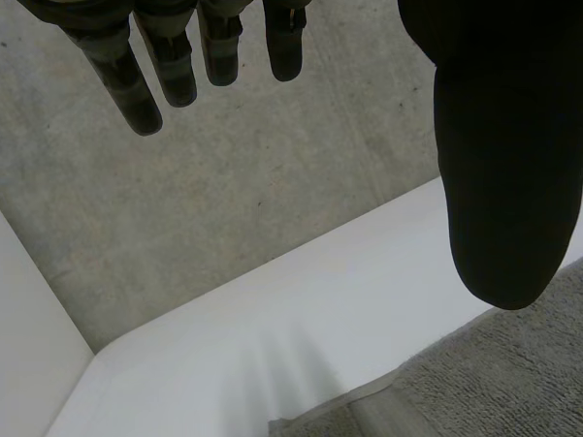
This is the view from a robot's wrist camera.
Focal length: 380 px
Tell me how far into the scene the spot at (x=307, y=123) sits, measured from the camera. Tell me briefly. Around 658 millimetres.
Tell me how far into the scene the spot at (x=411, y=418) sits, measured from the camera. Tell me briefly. Around 245 millimetres.
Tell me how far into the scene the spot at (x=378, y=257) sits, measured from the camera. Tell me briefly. Around 498 millimetres.
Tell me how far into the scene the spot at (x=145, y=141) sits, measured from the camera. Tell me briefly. Around 611 millimetres.
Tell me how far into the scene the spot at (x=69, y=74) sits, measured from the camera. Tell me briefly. Around 576 millimetres.
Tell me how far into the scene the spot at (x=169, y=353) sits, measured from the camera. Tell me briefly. Around 499 millimetres.
